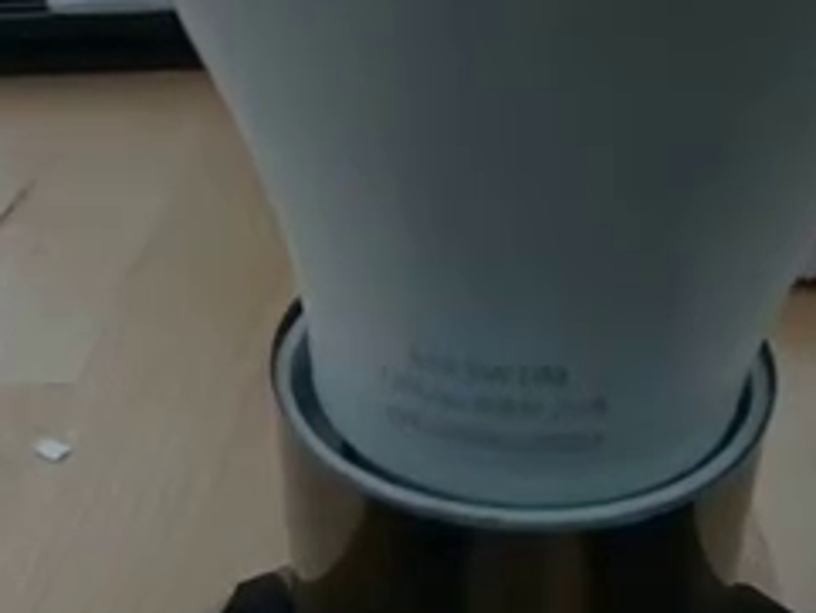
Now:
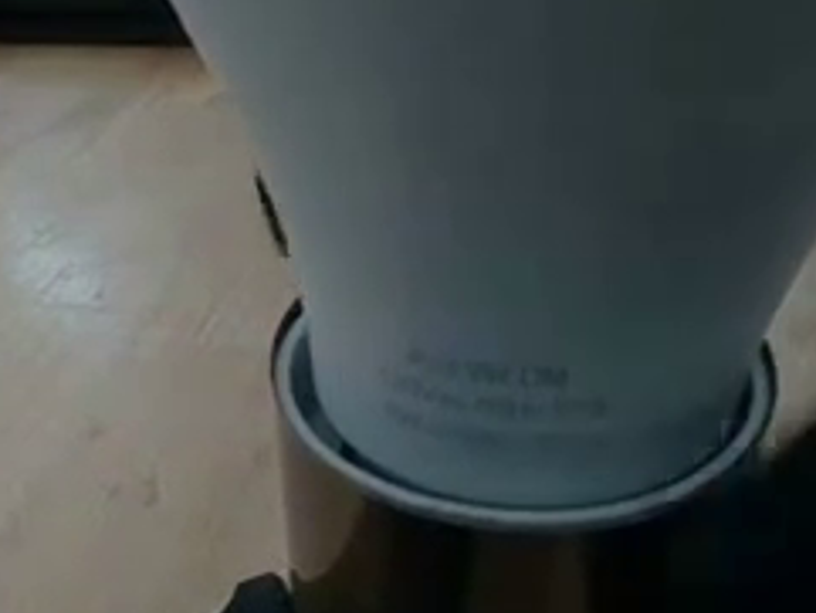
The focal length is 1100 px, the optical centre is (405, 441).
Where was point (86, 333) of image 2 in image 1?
out of view
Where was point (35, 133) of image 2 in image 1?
out of view
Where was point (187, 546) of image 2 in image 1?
out of view
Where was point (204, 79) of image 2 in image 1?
out of view
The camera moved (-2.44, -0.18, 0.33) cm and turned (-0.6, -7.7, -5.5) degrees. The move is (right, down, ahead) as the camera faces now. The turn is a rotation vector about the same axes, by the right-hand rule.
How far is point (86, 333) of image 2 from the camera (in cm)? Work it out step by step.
Match in image 1: out of view, so can't triangulate
Estimated depth ~ 23.3 cm
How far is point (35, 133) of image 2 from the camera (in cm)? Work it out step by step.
Match in image 1: out of view, so can't triangulate
Estimated depth ~ 32.6 cm
